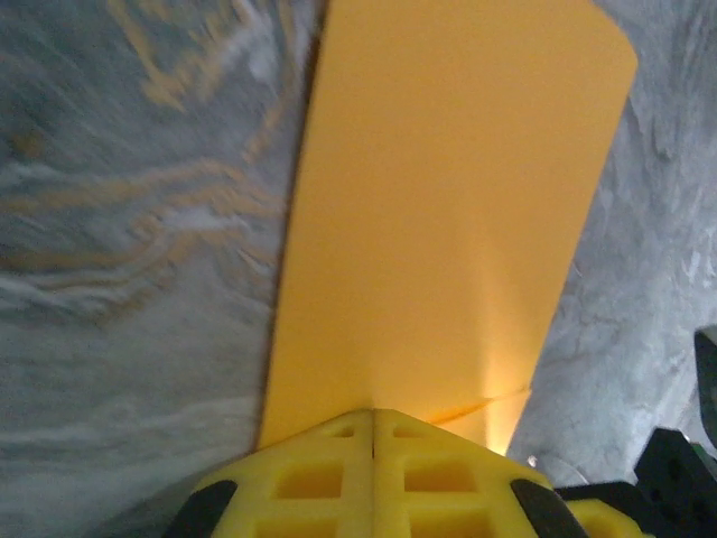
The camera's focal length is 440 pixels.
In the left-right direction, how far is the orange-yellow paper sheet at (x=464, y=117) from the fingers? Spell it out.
Right two centimetres.
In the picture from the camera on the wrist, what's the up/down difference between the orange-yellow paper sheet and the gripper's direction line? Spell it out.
Up six centimetres.
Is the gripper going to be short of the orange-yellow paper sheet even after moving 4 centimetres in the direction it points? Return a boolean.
False
